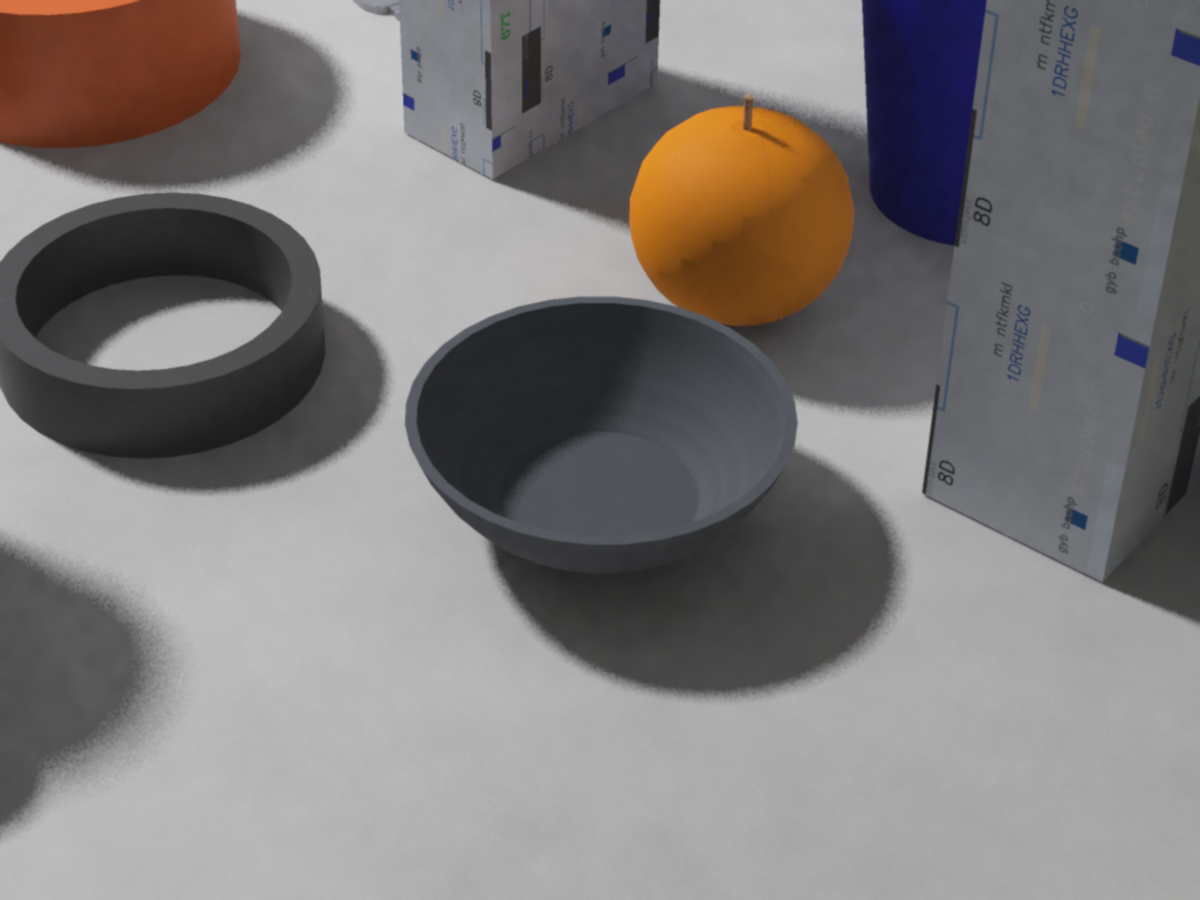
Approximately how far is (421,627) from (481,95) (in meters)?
0.20

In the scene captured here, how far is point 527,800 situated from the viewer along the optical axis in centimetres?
58.0

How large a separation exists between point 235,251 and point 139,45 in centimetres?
9.1

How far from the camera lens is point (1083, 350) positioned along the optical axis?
604 millimetres

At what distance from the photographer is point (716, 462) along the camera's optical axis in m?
0.66

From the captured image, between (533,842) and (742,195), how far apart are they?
202 millimetres

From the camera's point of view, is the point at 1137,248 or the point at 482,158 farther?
the point at 482,158

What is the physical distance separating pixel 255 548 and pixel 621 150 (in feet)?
0.70

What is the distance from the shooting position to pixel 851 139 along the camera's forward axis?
799mm

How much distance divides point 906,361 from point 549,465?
0.11 m

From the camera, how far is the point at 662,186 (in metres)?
0.69

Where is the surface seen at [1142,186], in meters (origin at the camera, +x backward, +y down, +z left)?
(-0.568, -0.060, -0.124)

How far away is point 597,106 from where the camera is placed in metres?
0.80

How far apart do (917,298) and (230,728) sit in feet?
0.83

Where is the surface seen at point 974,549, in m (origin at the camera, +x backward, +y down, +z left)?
(-0.650, 0.026, -0.098)

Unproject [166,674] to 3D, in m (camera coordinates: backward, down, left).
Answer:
(-0.610, 0.055, 0.106)

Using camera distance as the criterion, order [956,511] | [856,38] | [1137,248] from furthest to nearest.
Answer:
[856,38], [956,511], [1137,248]

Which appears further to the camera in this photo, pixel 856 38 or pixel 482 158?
pixel 856 38

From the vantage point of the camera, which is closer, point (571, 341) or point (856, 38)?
point (571, 341)

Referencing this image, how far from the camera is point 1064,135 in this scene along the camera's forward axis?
22.63 inches

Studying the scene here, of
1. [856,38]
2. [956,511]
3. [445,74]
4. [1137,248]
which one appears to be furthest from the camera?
[856,38]

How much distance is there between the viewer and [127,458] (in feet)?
2.21

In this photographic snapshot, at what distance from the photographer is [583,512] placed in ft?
2.14
